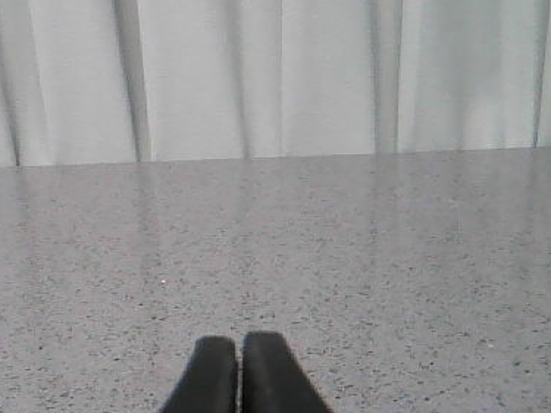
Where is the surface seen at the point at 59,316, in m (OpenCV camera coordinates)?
(-0.135, 0.069, 0.446)

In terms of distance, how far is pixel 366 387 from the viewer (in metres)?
0.366

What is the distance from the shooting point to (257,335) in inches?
4.64

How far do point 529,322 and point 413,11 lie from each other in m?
0.411

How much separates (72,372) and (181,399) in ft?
1.020

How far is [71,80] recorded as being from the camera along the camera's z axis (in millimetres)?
754

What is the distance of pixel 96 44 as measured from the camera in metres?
0.744

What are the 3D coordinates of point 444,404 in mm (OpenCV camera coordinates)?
(80, 94, 350)

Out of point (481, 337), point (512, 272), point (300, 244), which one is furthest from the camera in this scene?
point (300, 244)

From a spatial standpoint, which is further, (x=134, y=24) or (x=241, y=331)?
(x=134, y=24)

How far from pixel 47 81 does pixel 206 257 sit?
33.7cm

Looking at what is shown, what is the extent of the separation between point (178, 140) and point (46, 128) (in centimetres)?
14.4

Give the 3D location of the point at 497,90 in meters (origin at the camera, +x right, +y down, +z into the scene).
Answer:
(0.234, -0.123, 0.788)

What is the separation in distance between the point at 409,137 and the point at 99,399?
1.675 feet

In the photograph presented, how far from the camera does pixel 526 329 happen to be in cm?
41.7

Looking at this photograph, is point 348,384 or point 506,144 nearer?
point 348,384

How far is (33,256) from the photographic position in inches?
21.35

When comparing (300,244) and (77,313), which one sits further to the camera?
(300,244)

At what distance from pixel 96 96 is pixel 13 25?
11.1 cm

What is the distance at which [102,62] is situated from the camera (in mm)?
750

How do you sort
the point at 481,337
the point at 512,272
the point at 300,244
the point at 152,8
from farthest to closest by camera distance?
the point at 152,8 → the point at 300,244 → the point at 512,272 → the point at 481,337

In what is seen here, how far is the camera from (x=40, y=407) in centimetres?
35.2

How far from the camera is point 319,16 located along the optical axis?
74.2cm
